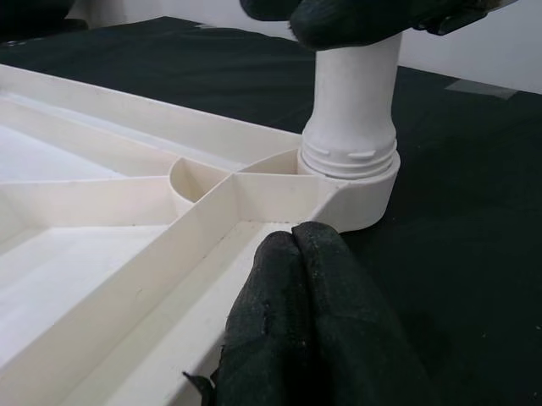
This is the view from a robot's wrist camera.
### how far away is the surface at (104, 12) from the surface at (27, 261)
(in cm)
roughly 103.6cm

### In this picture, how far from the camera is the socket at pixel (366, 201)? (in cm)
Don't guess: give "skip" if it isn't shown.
20.1cm from the camera.

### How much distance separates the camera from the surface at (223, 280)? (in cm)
Estimated at 17.3cm.

